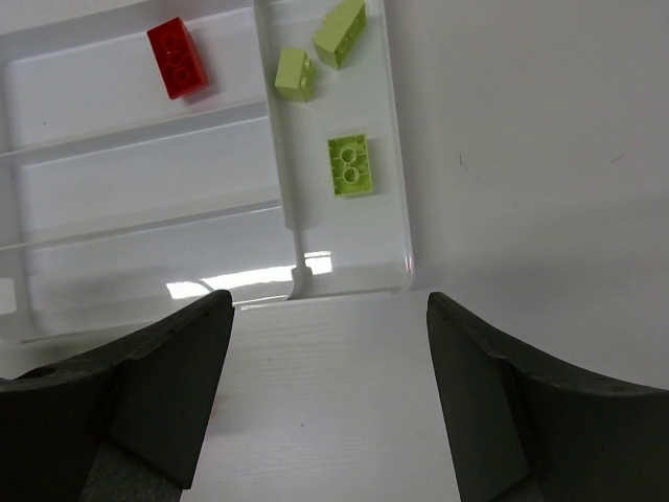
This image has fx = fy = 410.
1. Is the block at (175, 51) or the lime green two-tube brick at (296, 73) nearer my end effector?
The lime green two-tube brick.
